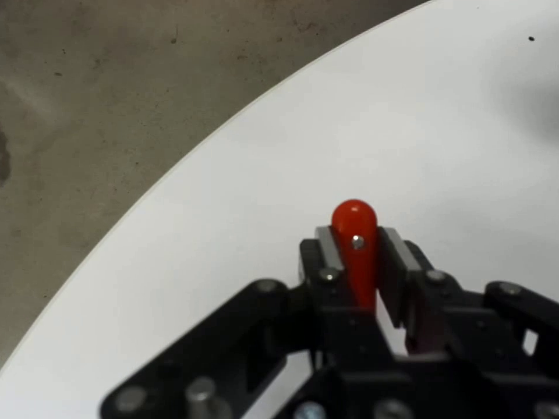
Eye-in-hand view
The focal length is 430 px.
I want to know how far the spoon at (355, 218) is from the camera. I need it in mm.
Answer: 163
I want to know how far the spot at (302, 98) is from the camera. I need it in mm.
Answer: 232
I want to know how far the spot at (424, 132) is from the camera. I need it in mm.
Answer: 218
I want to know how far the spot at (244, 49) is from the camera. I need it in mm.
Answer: 1089
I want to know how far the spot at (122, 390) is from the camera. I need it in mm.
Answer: 84
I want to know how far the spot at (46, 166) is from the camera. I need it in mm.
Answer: 1050
